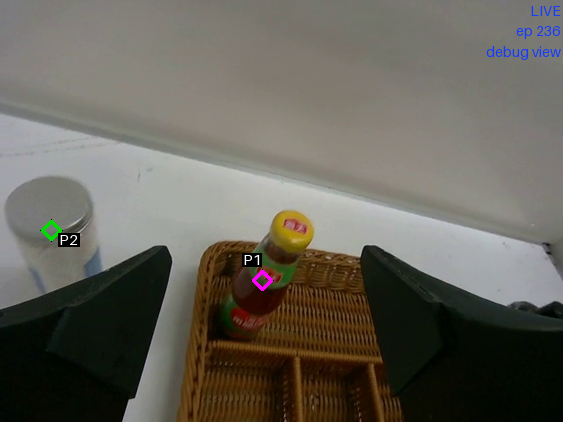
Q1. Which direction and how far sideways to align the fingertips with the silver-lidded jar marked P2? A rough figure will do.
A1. Left 16cm.

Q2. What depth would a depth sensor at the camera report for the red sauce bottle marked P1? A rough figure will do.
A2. Approximately 29cm.

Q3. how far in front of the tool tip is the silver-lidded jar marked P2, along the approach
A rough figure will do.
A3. Approximately 7cm.

